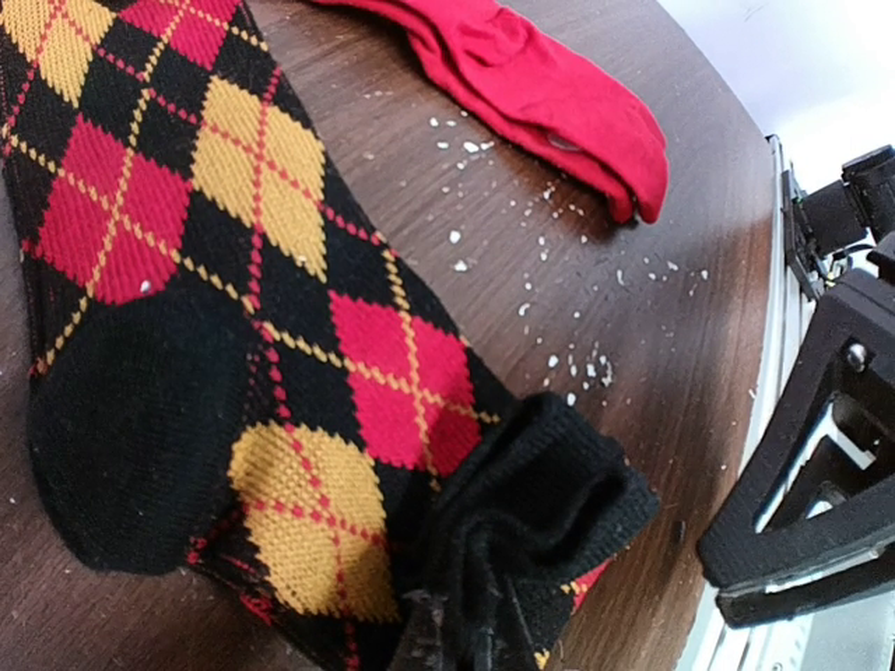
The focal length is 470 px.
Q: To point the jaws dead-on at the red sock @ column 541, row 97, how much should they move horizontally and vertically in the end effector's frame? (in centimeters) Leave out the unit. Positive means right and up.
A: +3.0, +10.8
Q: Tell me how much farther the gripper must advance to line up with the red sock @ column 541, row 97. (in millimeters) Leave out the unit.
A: 136
